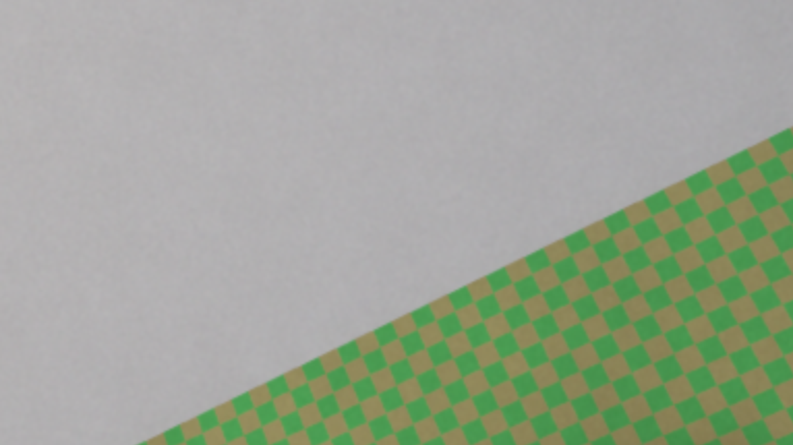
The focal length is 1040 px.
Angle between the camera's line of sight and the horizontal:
70°
